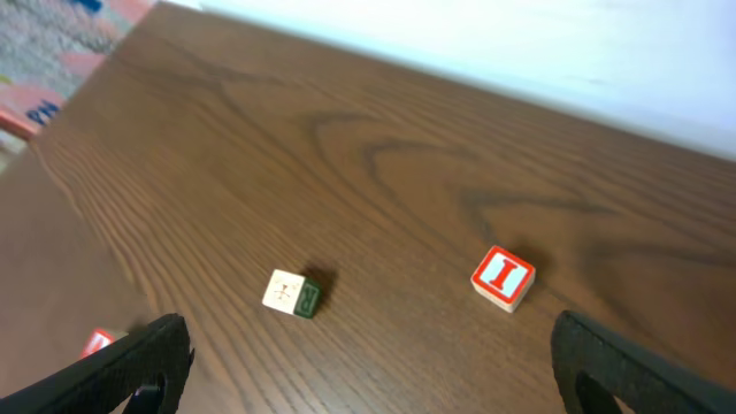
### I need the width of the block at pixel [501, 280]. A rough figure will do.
0.03 meters

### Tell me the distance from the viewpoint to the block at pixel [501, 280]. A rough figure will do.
0.24 meters

